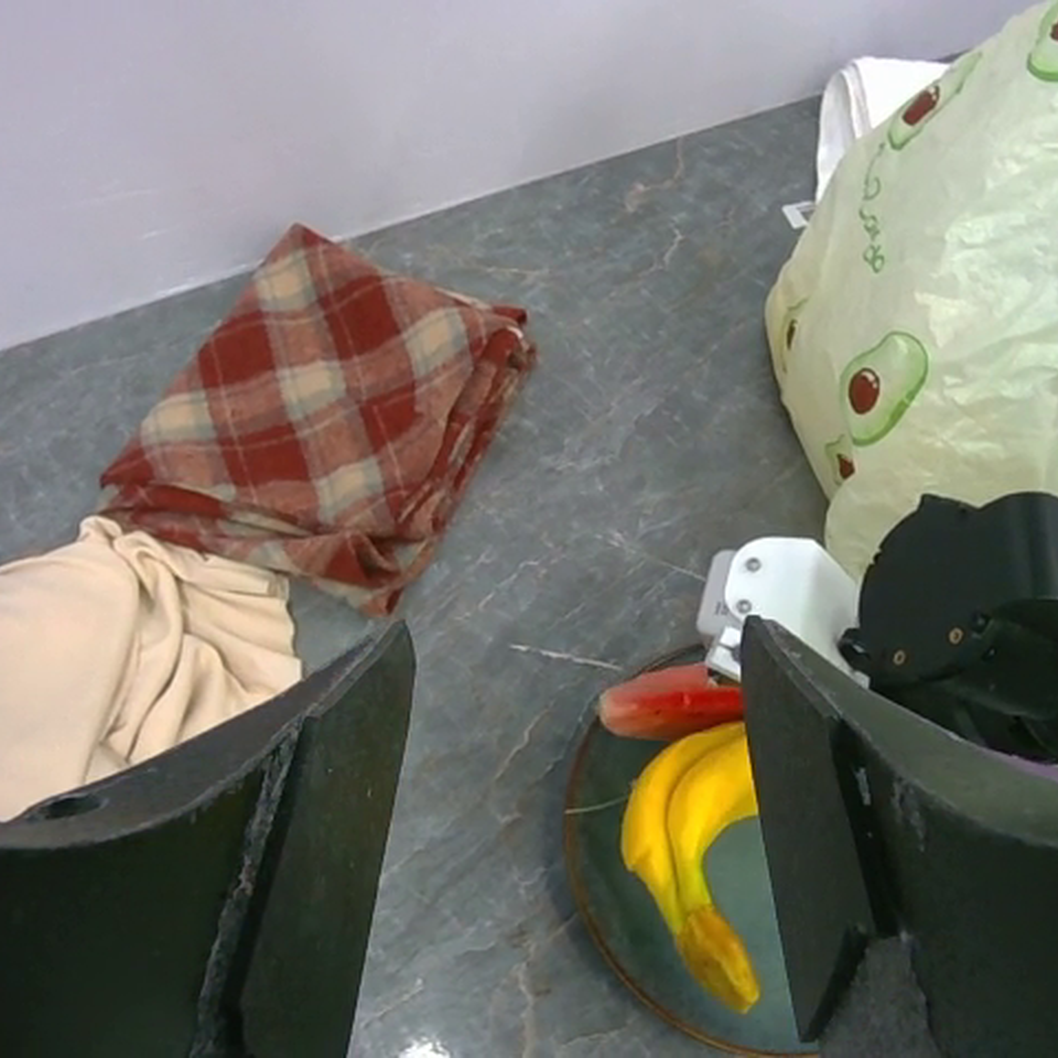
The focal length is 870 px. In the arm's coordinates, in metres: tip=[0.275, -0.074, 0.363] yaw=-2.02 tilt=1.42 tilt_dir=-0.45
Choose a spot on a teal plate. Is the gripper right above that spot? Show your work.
Teal plate: at (618, 909)
Where the gripper would land: (576, 905)
Offset right in the picture ≈ 0.021 m
Offset up in the picture ≈ -0.001 m
Picture right, in the arm's axes = (cos(yaw), sin(yaw)) = (cos(-2.02), sin(-2.02)) = (-0.434, -0.901)
Picture up, in the arm's axes = (-sin(yaw), cos(yaw)) = (0.901, -0.434)
Move = offset right × picture right + offset up × picture up = 0.021 × (-0.434, -0.901) + (-0.001) × (0.901, -0.434) = (-0.010, -0.018) m
New position = tip + move = (0.275, -0.074) + (-0.010, -0.018) = (0.265, -0.092) m
Distance to move = √((-0.010)² + (-0.018)²) = 0.021 m
Lined up (within 0.02 m)? 0.021 ≥ 0.02, so no
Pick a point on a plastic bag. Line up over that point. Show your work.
Plastic bag: at (1023, 287)
Where the gripper would land: (576, 905)
Offset right in the picture ≈ 0.193 m
Offset up in the picture ≈ 0.217 m
Picture right, in the arm's axes = (cos(yaw), sin(yaw)) = (cos(-2.02), sin(-2.02)) = (-0.434, -0.901)
Picture up, in the arm's axes = (-sin(yaw), cos(yaw)) = (0.901, -0.434)
Move = offset right × picture right + offset up × picture up = 0.193 × (-0.434, -0.901) + 0.217 × (0.901, -0.434) = (0.112, -0.268) m
New position = tip + move = (0.275, -0.074) + (0.112, -0.268) = (0.387, -0.342) m
Distance to move = √(0.112² + (-0.268)²) = 0.290 m
Lined up already (within 0.02 m)? 0.290 ≥ 0.02, so no
